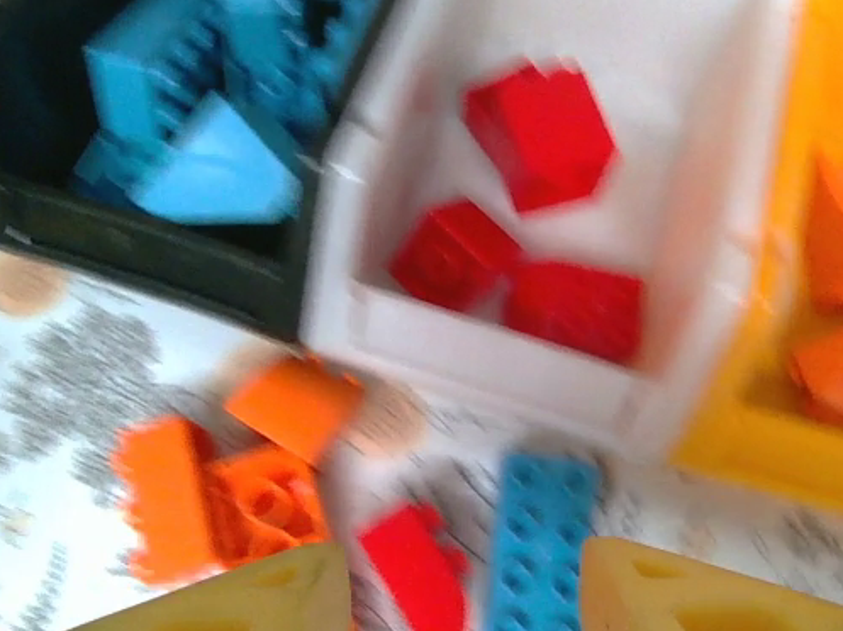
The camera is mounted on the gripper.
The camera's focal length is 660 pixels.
To shove the blue lego at (548, 492) toward the middle of the image, which side of it do you press on, left or right? -> right
Suppose you trimmed away the right half of the picture. Would most of the white bin at (674, 5) remain? -> no
